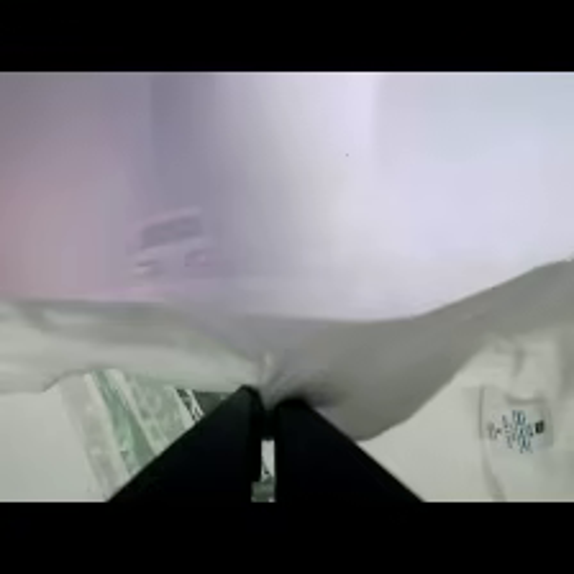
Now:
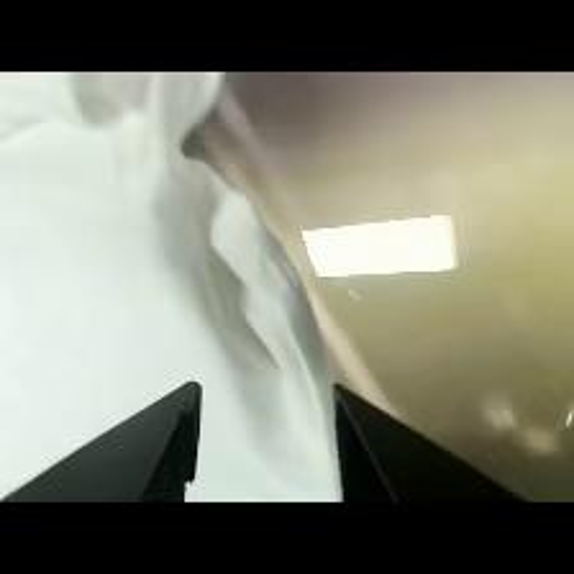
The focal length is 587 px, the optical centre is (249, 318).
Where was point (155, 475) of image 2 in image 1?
on the gripper
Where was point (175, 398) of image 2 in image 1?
on the gripper
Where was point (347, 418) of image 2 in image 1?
on the gripper
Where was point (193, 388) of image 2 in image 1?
on the gripper
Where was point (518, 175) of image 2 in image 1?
out of view
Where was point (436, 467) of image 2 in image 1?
on the gripper
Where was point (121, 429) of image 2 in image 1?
on the gripper
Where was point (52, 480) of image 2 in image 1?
on the gripper
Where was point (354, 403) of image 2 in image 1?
on the gripper
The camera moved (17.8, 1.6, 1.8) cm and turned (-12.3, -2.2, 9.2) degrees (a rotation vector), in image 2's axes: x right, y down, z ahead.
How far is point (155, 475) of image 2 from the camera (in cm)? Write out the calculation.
In image 1: it moves with the camera, so can't triangulate
Depth ≈ 12.3 cm
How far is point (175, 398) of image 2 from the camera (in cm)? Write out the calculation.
In image 1: it moves with the camera, so can't triangulate
Depth ≈ 15.1 cm
